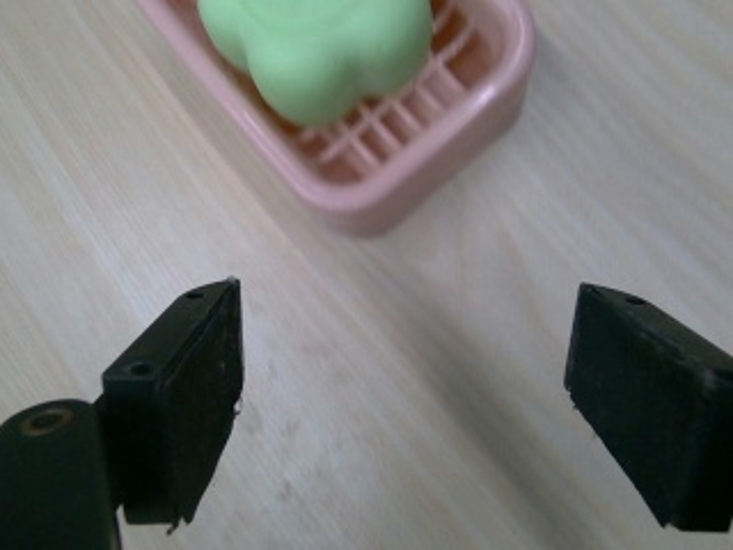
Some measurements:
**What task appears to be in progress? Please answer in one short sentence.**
A gripper with open jaws appears to be positioned over a table near a tray, possibly to pick up or place an item.

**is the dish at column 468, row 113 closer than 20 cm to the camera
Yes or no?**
Yes

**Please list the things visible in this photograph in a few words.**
Green lobed object, pink gridded tray, black gripper fingers, wooden surface.

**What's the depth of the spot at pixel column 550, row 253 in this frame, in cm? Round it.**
Around 16 cm

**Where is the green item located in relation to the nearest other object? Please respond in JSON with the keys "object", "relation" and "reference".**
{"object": "green lobed item", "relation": "in", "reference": "pink basket"}

